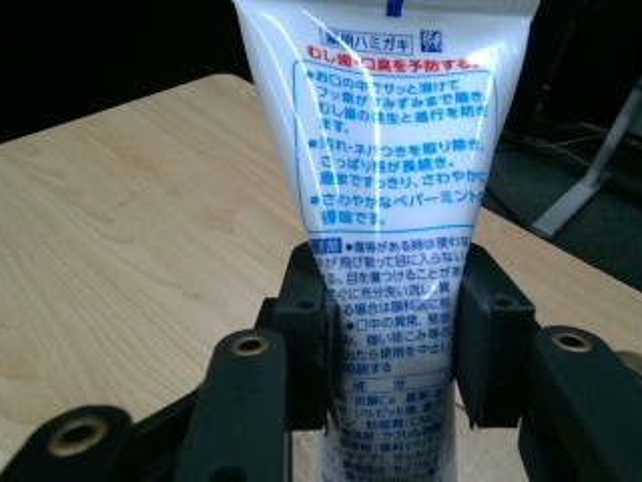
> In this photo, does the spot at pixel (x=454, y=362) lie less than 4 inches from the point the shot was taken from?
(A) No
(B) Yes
B
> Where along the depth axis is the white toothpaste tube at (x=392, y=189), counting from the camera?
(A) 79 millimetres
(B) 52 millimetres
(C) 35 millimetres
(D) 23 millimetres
A
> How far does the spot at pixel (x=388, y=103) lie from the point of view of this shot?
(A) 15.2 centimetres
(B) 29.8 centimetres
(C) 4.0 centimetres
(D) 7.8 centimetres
D
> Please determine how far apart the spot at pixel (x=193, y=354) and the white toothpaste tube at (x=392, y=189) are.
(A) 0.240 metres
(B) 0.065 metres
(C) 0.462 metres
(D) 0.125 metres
A
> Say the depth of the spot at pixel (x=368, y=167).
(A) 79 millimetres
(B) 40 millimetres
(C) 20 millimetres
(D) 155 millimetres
A
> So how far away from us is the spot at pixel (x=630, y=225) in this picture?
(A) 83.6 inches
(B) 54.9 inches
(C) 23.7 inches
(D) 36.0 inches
B
